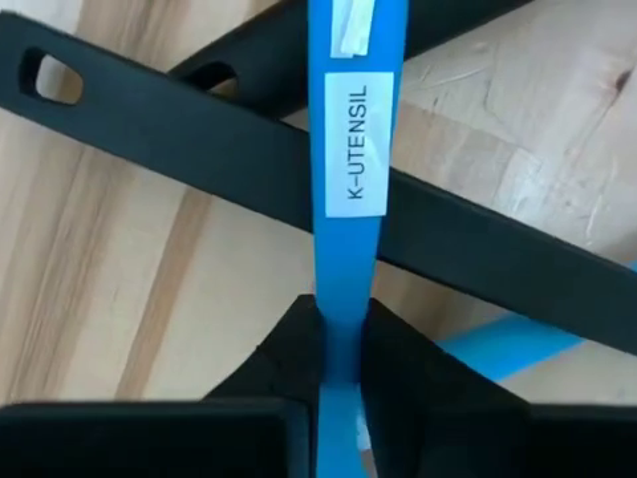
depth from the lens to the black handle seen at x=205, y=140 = 10 cm
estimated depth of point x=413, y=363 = 7 cm
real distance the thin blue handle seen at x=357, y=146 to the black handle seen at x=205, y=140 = 4 cm
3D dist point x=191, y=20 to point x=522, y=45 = 9 cm
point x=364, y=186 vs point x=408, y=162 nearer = point x=364, y=186
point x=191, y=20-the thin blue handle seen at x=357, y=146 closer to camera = the thin blue handle seen at x=357, y=146
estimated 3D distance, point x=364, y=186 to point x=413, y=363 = 3 cm
